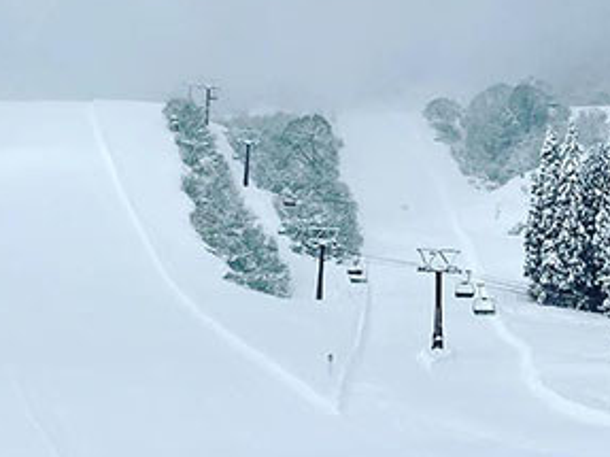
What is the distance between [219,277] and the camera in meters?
56.0

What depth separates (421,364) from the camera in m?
44.6

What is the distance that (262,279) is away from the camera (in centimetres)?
6368

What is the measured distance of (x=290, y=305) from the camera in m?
54.1

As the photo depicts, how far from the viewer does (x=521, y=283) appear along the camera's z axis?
76.2 meters

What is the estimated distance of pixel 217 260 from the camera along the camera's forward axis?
59.7 metres

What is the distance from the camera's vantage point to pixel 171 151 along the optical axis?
8194 cm

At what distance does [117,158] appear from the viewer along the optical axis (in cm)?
7724

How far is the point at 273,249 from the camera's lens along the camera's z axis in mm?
71418
